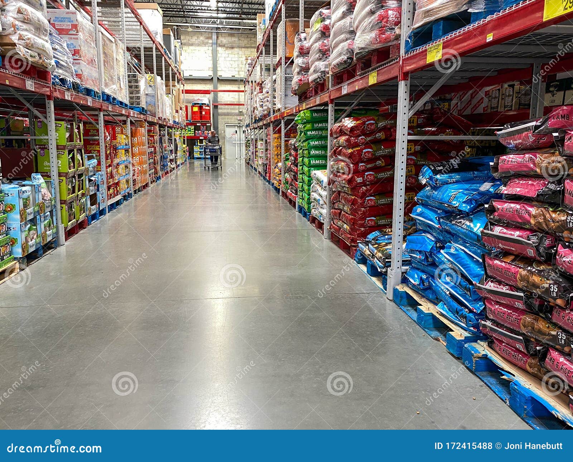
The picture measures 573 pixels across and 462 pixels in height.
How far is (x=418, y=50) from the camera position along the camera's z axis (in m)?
3.32

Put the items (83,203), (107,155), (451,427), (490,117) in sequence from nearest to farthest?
(451,427), (490,117), (83,203), (107,155)

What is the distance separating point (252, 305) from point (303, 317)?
0.51m

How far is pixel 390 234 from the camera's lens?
466 centimetres

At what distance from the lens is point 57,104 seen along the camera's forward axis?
8.77 meters

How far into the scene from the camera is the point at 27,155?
605cm

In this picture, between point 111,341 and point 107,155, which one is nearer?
point 111,341

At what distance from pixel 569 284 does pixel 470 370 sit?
0.91m

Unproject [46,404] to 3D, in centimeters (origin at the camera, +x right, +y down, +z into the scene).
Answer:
(-126, 91, 241)

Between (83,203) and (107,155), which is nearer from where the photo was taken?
(83,203)

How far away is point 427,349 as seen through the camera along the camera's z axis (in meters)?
3.05

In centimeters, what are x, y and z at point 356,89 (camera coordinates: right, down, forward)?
(72, -145, 470)

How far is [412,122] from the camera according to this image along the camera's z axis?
450cm

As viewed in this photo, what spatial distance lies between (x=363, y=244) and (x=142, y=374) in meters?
2.93

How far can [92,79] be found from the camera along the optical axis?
7.77 metres

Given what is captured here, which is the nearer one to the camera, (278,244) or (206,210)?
(278,244)

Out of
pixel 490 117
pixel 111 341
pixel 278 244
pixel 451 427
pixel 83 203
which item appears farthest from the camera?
pixel 83 203

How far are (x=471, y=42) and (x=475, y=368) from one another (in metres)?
1.88

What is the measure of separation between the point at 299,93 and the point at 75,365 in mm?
6298

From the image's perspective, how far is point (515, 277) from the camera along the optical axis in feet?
7.82

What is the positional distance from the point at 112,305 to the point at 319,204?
364 cm

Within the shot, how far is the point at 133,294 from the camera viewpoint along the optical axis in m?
4.18

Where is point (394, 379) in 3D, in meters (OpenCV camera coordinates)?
(0.62, 0.86, 2.66)
